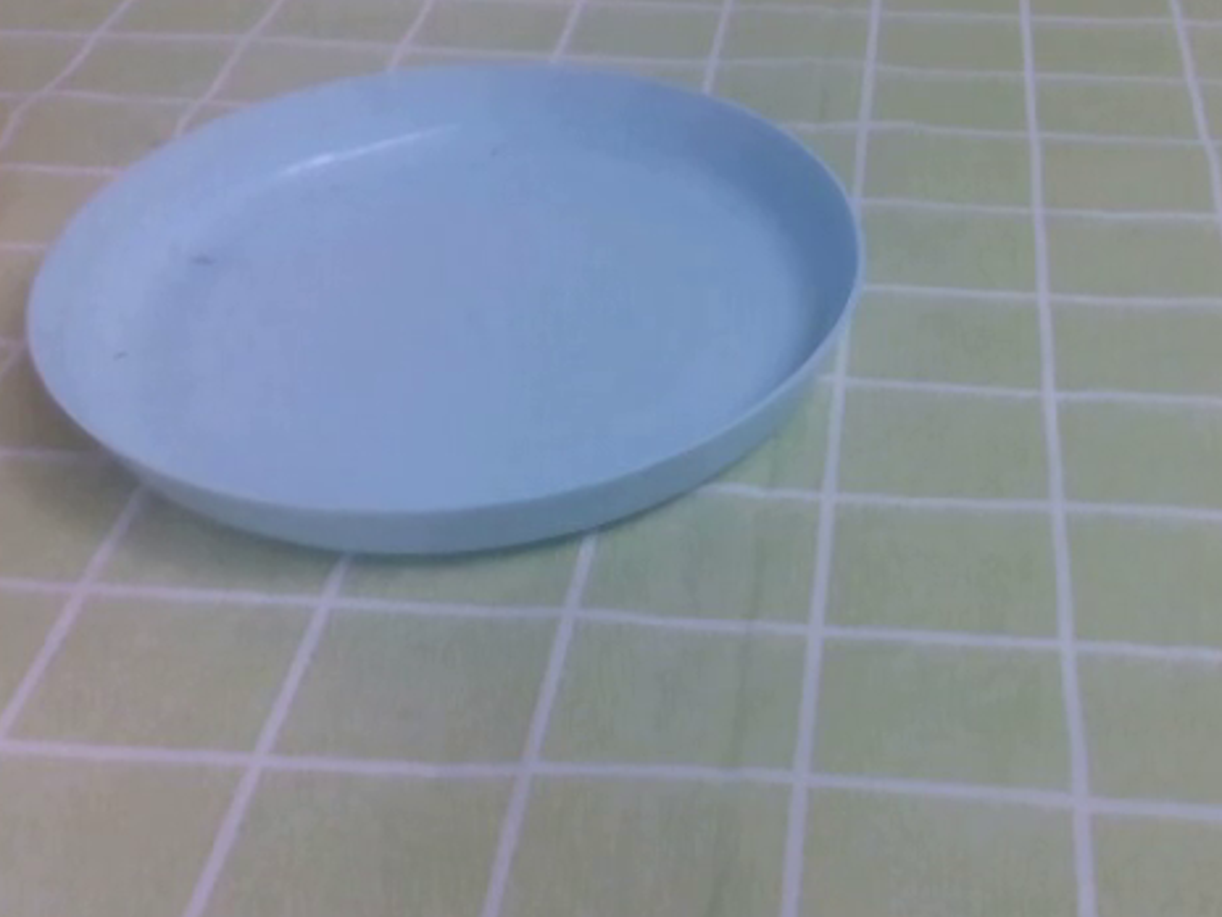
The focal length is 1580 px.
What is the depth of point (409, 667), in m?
0.30
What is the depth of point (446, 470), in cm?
33.3
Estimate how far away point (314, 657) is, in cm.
29.8
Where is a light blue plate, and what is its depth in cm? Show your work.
Location: (438, 301)
Endpoints: (26, 325), (850, 297)
Size in the image = √((850 - 26)² + (325 - 297)²) = 824 px
Actual size ≈ 17.8 cm
Depth = focal length · actual size / size in the image = 1580 · 17.8 / 824 = 34.1 cm
